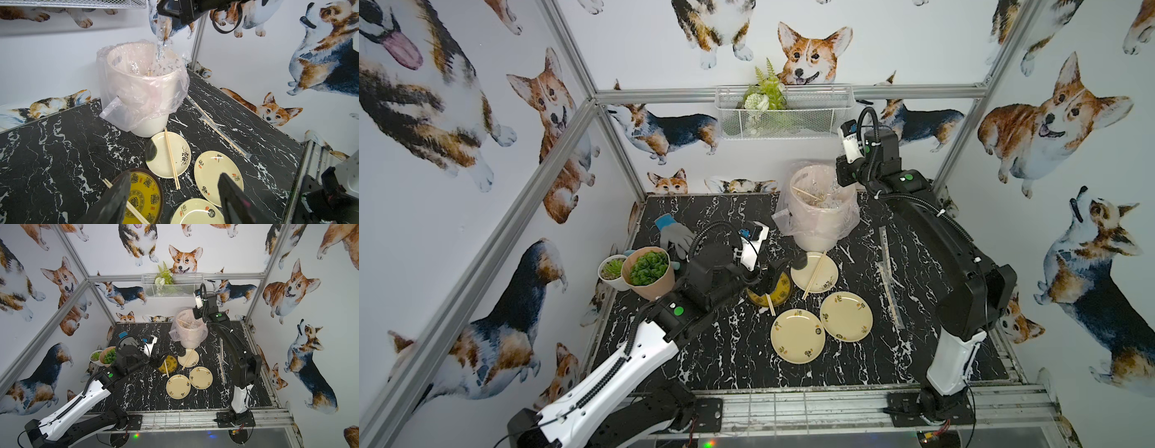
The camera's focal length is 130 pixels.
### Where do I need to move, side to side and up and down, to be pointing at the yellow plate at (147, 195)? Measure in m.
0.073 m to the left and 0.251 m down.

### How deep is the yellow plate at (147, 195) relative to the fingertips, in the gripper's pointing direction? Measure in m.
0.136 m or so.

